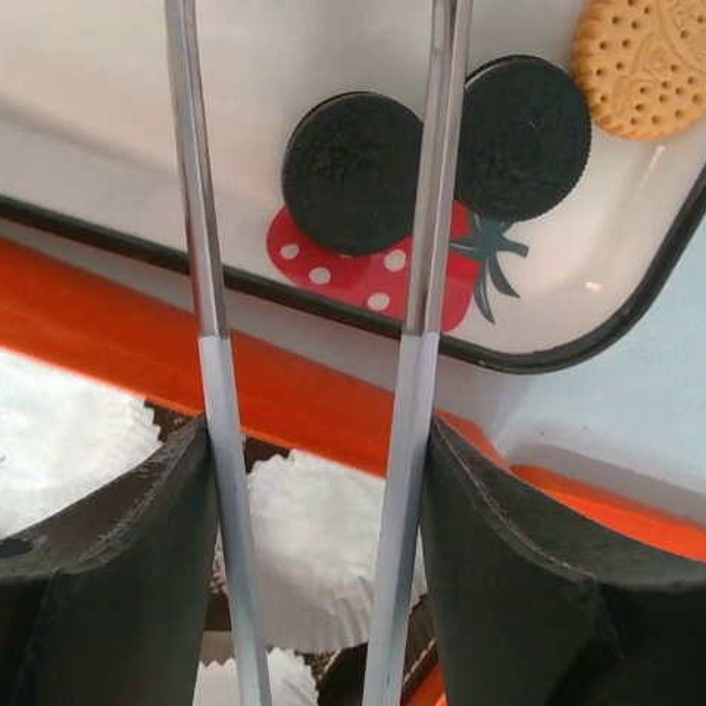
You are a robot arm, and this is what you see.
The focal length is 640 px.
Of the black cookie at x=525, y=133 or the golden cookie at x=656, y=47, which one would someone be wrong to call the one on the left in this photo? the golden cookie
To separate the black cookie at x=525, y=133 from the gripper, is it good advice to move the black cookie at x=525, y=133 toward the camera image's right? yes
If the gripper visits the golden cookie at x=656, y=47 and then comes home, is the homeward part of the trip rightward as seen from the wrist camera? no
